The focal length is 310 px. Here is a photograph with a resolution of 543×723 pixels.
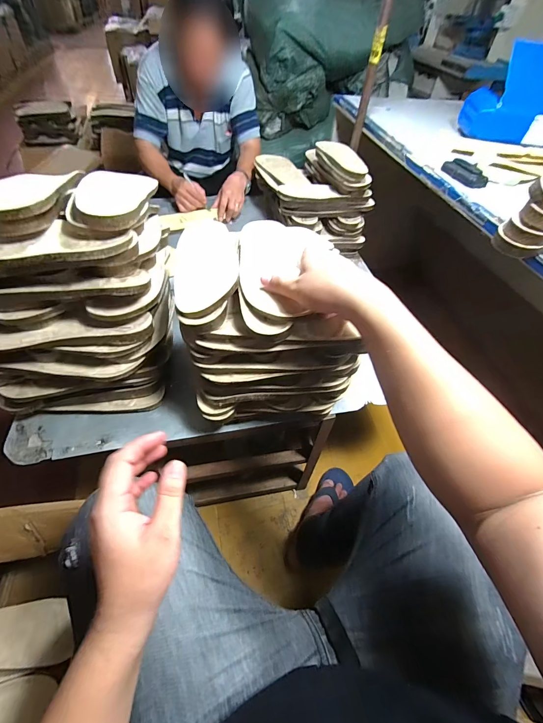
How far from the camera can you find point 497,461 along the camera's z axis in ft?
0.95

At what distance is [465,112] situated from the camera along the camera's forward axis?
0.88 metres

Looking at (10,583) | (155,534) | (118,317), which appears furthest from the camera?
(10,583)

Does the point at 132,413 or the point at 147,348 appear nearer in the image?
the point at 147,348

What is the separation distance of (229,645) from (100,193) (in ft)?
2.11

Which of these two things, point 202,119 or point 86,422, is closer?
point 86,422

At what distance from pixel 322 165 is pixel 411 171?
30.1 cm

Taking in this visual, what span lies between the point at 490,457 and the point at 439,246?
1476 millimetres

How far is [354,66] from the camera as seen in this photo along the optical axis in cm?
155.3

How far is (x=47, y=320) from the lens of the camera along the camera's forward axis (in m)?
0.47

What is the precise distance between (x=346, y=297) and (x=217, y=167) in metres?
1.37

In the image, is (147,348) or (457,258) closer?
(147,348)

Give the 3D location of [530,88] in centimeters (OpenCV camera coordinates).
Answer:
(64.5, -68.0, 76.6)

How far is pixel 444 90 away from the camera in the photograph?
1722 millimetres

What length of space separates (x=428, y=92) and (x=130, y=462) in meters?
2.47

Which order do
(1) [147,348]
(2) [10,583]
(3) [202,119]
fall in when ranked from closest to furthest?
(1) [147,348] → (2) [10,583] → (3) [202,119]

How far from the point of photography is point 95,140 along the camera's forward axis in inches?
76.38

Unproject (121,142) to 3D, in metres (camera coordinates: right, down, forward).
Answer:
(-0.868, -1.266, 1.784)

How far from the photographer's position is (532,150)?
30.51 inches

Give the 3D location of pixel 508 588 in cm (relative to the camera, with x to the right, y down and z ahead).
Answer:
(20.1, 19.3, 26.1)

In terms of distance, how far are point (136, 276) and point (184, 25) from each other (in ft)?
3.29

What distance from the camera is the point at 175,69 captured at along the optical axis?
1.02 meters

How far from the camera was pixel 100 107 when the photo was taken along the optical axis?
6.217 ft
